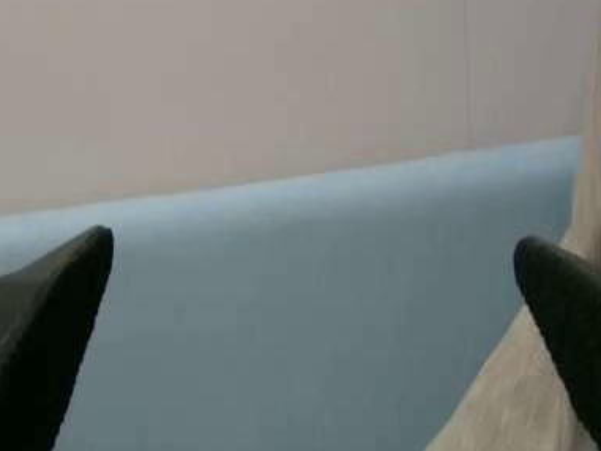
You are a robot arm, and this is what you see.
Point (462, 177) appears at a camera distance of 26.3 in.
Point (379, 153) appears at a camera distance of 31.4 in.
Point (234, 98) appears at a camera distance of 31.5 in.
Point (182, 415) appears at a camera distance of 28.5 in.
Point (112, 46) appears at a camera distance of 31.6 in.
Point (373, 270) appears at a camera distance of 26.7 in.
